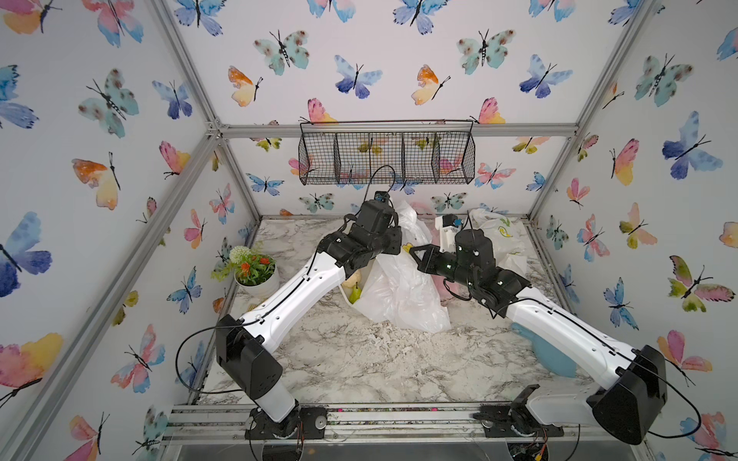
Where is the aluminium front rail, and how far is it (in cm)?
(414, 421), 76.7 cm
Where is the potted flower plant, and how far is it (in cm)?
(255, 275), 85.4 cm
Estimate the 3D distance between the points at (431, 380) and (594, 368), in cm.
47.0
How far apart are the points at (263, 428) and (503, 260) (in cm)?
83.8
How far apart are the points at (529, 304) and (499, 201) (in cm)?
79.0
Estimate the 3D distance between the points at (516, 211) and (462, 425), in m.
0.886
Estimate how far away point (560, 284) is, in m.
1.077
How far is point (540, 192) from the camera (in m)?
1.165
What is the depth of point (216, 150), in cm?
97.6
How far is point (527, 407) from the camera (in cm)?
64.1
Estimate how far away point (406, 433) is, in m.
0.743
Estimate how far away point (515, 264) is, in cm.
91.0
